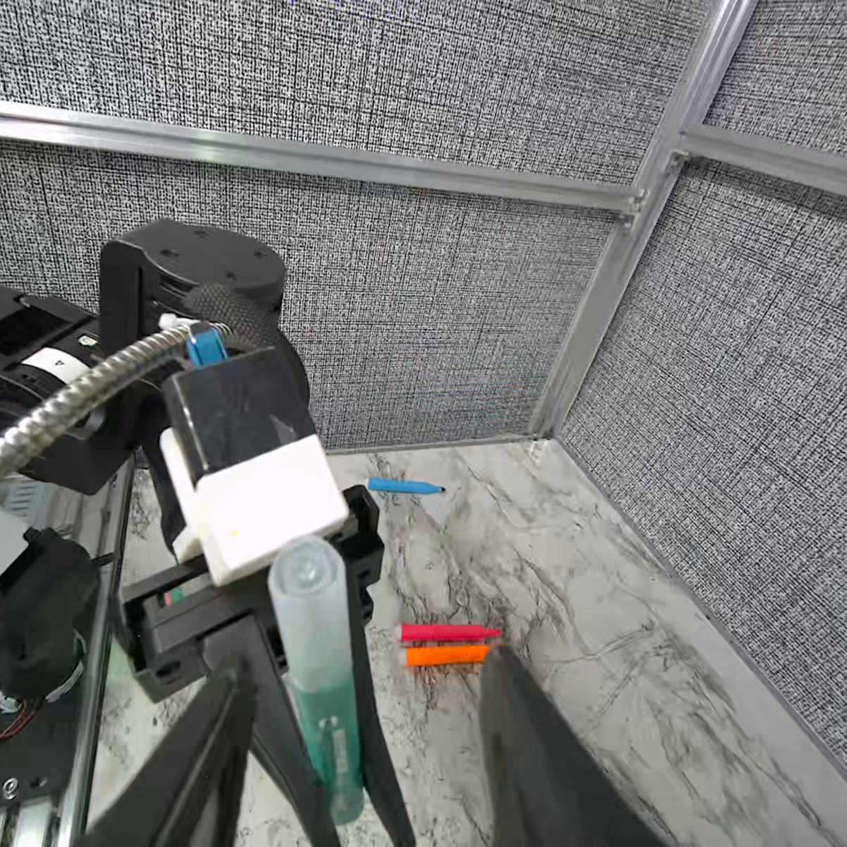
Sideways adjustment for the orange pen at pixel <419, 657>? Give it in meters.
Right by 0.047 metres.
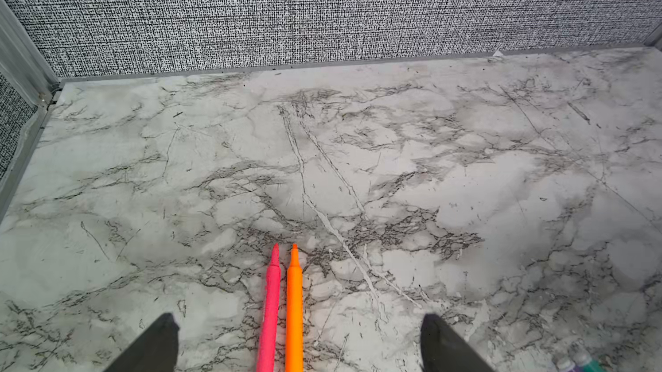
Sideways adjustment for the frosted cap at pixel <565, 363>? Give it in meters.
Right by 0.252 metres.
